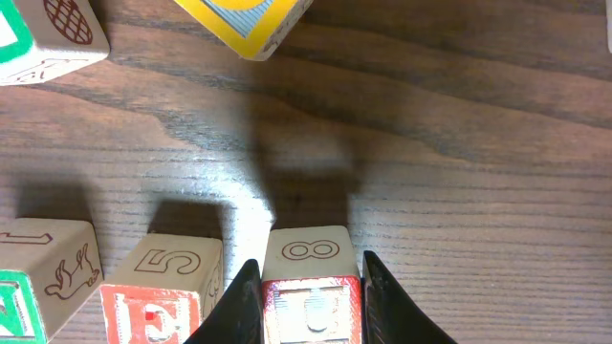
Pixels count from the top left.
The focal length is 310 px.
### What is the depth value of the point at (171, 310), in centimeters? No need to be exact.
9 cm

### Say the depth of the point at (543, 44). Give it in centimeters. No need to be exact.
10 cm

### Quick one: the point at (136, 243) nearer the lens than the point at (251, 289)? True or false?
False

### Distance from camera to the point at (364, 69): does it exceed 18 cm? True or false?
False

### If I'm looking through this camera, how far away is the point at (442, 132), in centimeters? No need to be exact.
11 cm

